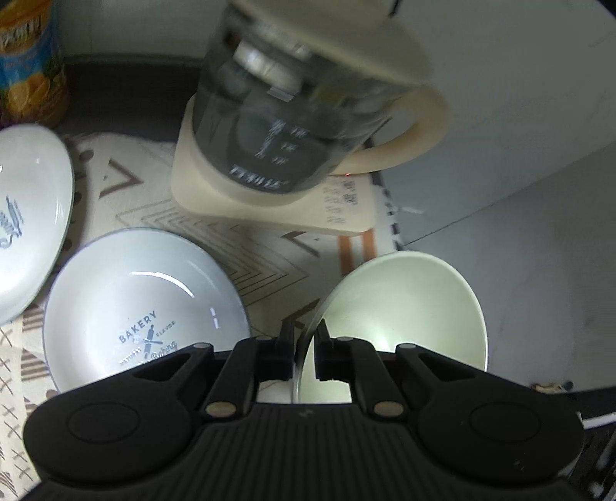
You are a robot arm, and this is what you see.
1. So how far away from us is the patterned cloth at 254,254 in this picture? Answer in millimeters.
273 millimeters
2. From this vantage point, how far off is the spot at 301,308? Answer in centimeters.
28.0 centimeters
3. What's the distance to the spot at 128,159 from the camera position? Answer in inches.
9.3 inches
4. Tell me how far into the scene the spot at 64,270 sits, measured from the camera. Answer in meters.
0.166 meters
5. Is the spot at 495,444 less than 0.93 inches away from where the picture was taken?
No
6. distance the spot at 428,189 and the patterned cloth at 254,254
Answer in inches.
20.8 inches
